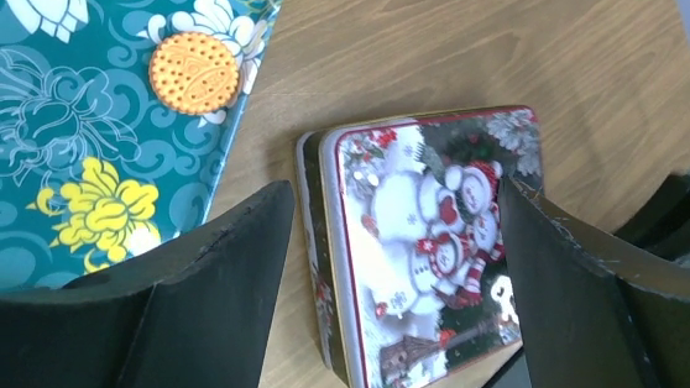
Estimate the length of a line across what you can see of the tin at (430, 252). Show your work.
True size ≈ 16.6 cm
Opposite edges: (412, 115), (447, 372)
Apparent size = √((447 - 412)² + (372 - 115)²) = 259 px
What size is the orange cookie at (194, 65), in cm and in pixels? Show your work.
True size ≈ 4.7 cm
Opposite edges: (194, 32), (194, 114)
Apparent size = 114 - 32 = 82 px
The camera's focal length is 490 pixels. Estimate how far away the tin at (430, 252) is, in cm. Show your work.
Depth = focal length · true size / apparent size = 490 · 16.6 / 259 = 31.4 cm
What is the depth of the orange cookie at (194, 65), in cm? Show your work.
Depth = focal length · true size / apparent size = 490 · 4.7 / 82 = 28.1 cm
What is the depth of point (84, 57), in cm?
25.6
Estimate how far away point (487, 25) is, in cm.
41.6
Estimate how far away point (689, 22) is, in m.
0.60
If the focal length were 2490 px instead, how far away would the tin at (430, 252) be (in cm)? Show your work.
Depth = focal length · true size / apparent size = 2490 · 16.6 / 259 = 159.6 cm
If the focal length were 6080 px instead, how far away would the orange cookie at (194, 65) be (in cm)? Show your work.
Depth = focal length · true size / apparent size = 6080 · 4.7 / 82 = 348.5 cm
